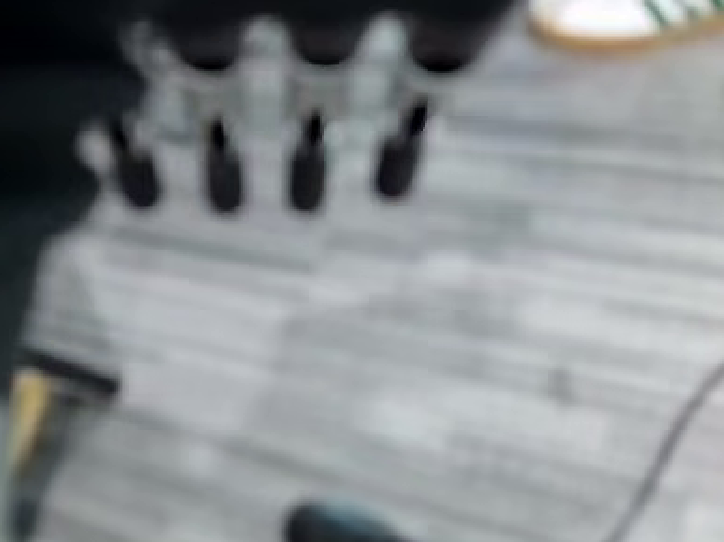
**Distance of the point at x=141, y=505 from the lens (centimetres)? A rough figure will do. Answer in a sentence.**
Looking through the camera, the point at x=141, y=505 is about 59cm away.

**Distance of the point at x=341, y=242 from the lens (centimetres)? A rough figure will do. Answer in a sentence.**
Looking through the camera, the point at x=341, y=242 is about 67cm away.

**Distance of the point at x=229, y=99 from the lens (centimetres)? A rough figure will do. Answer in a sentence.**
Looking through the camera, the point at x=229, y=99 is about 14cm away.

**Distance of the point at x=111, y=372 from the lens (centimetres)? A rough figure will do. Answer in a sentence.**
Looking through the camera, the point at x=111, y=372 is about 64cm away.

